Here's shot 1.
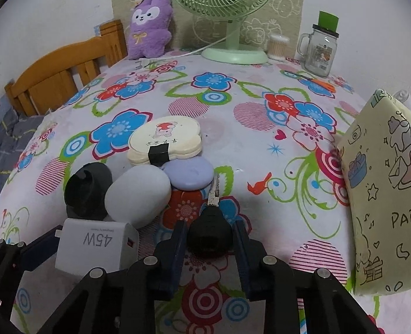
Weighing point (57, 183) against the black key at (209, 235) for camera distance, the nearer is the black key at (209, 235).
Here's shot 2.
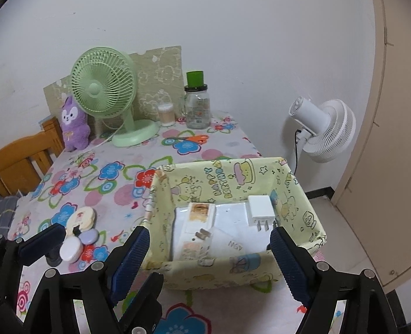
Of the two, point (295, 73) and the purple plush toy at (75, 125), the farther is point (295, 73).
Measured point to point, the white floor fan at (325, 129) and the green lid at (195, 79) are 50 cm apart.
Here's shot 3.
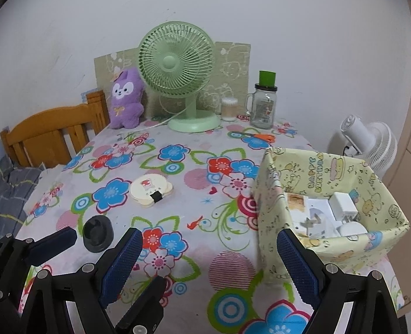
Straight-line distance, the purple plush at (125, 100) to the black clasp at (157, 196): 42 cm.
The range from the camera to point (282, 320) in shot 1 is 4 cm.
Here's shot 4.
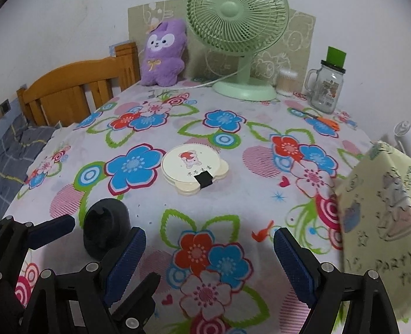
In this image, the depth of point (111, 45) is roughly 49 cm.
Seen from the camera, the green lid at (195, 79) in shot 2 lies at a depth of 49 cm.
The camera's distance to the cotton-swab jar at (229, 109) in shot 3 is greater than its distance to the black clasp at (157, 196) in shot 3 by 29 cm.
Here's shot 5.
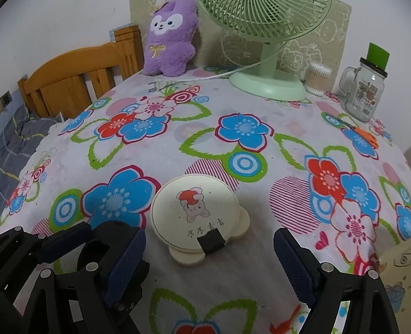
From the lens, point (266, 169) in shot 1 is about 16 cm away.
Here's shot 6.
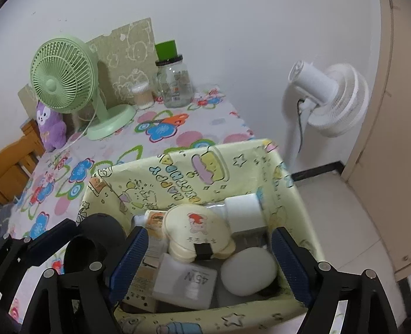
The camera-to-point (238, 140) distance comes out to 33 cm.
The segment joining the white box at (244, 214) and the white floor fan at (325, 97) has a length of 51 cm.
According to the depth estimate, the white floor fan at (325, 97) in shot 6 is 45 cm from the camera.
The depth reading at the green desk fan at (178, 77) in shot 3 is 41 cm.
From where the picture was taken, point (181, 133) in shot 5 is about 22 cm away.
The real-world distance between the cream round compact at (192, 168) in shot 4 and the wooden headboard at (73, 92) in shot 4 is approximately 77 cm.
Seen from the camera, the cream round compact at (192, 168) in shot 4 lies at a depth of 21 cm.
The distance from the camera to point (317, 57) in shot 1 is 33 cm.
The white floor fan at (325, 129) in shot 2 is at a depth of 57 cm.
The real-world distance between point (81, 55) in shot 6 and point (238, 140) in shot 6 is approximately 38 cm.
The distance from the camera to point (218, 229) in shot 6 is 18 cm.
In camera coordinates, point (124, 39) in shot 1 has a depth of 46 cm.
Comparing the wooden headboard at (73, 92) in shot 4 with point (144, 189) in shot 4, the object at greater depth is the wooden headboard at (73, 92) in shot 4.
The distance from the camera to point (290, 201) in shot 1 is 14 cm.
